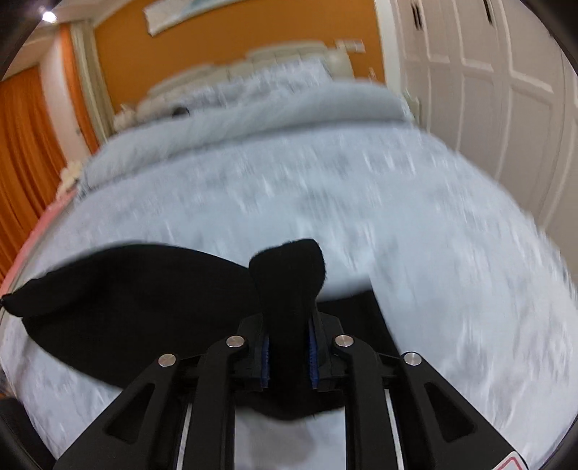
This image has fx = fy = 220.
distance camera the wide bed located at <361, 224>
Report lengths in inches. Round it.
12 inches
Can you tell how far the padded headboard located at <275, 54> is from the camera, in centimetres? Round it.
126 centimetres
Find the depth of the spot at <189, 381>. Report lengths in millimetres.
64 millimetres
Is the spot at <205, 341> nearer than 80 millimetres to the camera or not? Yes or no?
no
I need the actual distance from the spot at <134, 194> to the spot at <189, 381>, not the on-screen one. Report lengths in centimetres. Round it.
74 centimetres
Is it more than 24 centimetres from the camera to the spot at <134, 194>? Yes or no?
yes
